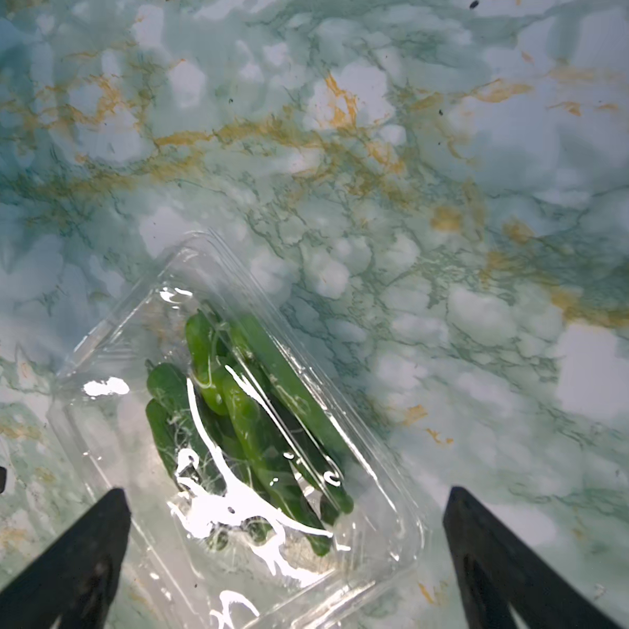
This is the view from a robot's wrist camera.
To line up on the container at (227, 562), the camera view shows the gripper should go down.
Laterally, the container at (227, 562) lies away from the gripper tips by 3.1 cm left.
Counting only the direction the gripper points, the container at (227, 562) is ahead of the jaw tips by 7.0 cm.
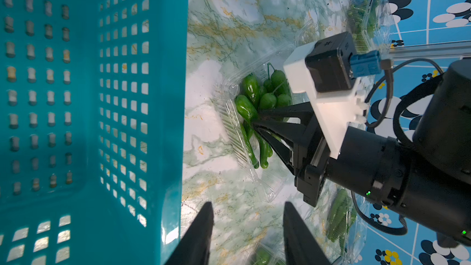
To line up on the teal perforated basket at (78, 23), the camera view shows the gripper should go up.
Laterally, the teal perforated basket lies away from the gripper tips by 13.3 cm left.
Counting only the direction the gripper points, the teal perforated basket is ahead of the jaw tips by 9.9 cm.
